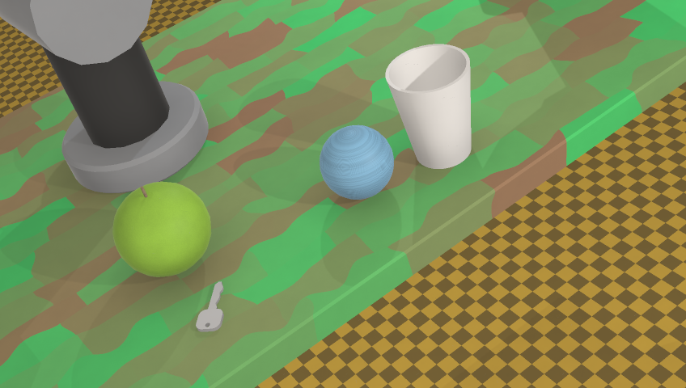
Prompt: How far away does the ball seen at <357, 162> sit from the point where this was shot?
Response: The ball seen at <357, 162> appears at a camera distance of 0.723m.

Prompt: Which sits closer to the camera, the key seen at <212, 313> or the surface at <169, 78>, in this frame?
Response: Of the two, the key seen at <212, 313> and the surface at <169, 78>, the one nearest the camera is the key seen at <212, 313>.

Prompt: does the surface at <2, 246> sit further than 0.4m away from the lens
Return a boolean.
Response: true

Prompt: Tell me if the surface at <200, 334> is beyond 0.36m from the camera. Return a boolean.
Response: true

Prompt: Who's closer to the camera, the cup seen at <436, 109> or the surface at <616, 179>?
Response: Of the two, the cup seen at <436, 109> and the surface at <616, 179>, the one nearest the camera is the cup seen at <436, 109>.

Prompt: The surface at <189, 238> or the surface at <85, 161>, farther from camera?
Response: Checking the surface at <189, 238> against the surface at <85, 161>, the farther from the camera turns out to be the surface at <85, 161>.

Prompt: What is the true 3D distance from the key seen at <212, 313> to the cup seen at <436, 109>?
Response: The Euclidean distance from the key seen at <212, 313> to the cup seen at <436, 109> measures 0.244m.

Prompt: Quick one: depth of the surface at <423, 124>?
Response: The camera is separated from the surface at <423, 124> by 0.735m.

